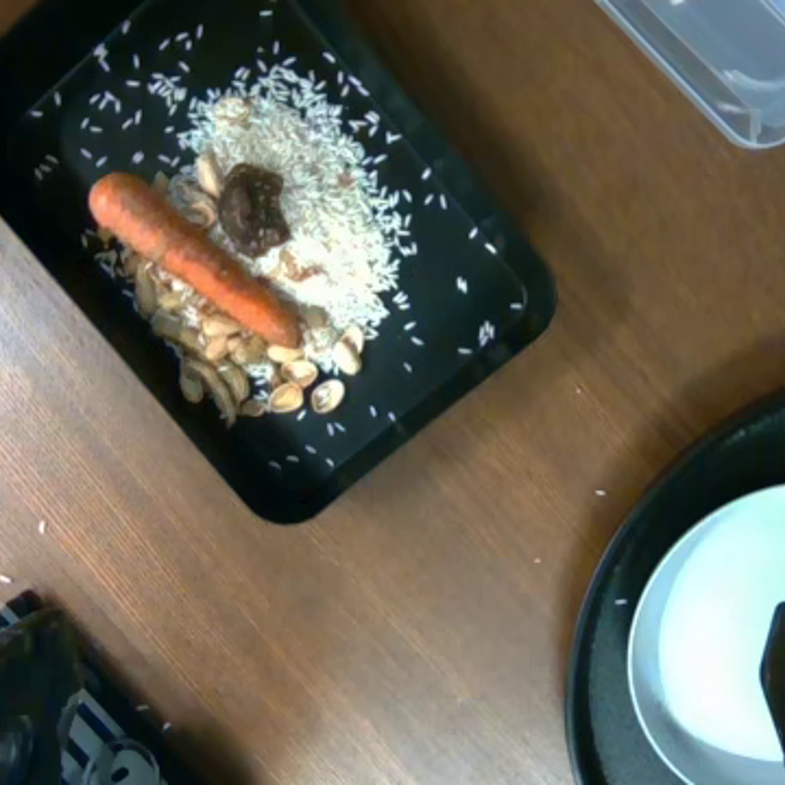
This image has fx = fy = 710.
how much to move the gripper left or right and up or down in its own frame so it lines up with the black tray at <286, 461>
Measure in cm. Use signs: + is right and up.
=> -7.6, -12.9
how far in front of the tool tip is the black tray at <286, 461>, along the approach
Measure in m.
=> 0.258
